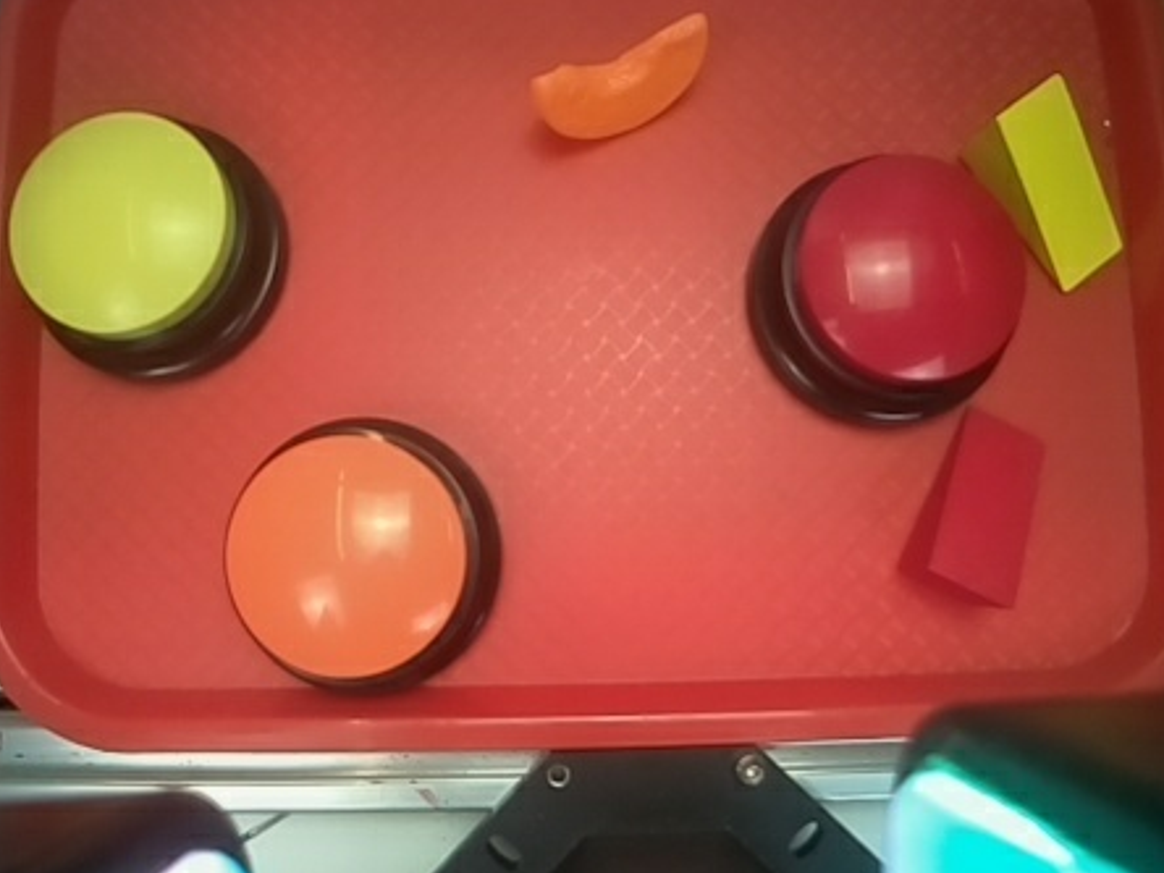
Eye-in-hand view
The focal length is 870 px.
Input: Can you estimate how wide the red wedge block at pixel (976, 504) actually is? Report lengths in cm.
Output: 3.5 cm.
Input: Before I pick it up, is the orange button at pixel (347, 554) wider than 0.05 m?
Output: Yep.
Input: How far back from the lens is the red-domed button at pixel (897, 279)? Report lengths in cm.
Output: 25.8 cm.
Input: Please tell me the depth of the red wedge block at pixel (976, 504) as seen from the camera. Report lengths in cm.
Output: 28.0 cm.
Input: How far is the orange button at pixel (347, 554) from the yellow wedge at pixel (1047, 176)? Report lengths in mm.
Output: 256 mm.
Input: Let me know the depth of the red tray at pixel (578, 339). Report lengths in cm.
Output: 29.1 cm.
